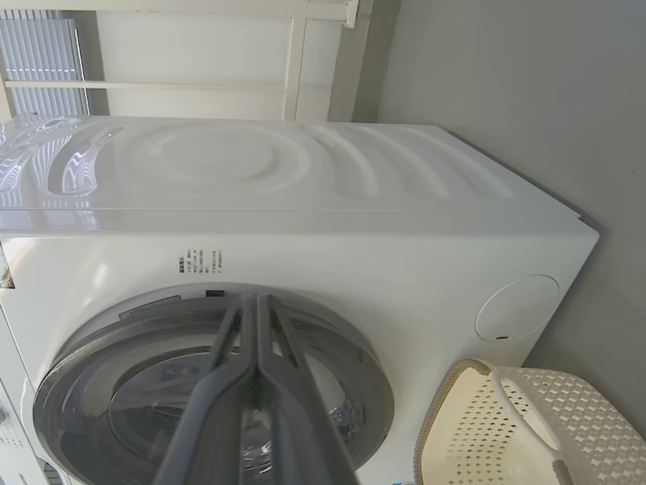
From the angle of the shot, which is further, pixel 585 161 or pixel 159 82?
pixel 159 82

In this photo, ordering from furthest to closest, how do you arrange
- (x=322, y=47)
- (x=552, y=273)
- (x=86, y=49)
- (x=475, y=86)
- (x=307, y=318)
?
(x=322, y=47), (x=86, y=49), (x=475, y=86), (x=552, y=273), (x=307, y=318)

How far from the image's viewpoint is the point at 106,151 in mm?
512

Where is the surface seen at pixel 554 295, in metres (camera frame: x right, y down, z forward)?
(0.271, 0.063, 0.531)

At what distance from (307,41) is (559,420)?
3.429 feet

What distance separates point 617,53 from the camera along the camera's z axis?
1.637 ft

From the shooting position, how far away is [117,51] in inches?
39.07

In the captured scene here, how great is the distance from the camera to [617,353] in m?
0.51

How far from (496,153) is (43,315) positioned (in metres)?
0.70

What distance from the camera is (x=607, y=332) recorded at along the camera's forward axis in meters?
0.52

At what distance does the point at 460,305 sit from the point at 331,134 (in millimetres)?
345

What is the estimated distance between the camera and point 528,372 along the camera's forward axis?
0.49 metres

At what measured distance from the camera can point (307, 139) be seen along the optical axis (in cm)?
64.9

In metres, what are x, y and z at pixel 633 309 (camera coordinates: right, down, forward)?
(0.331, 0.072, 0.490)

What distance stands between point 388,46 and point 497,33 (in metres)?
0.45

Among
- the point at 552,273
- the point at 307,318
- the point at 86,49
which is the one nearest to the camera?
the point at 307,318

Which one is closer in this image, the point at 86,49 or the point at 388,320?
the point at 388,320

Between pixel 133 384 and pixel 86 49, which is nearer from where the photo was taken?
pixel 133 384

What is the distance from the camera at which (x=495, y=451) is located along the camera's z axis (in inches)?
25.48

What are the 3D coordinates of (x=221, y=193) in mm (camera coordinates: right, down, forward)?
(-118, -58, 456)

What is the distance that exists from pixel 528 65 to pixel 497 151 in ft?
0.43

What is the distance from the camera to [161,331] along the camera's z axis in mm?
378

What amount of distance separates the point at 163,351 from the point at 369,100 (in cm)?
96.3
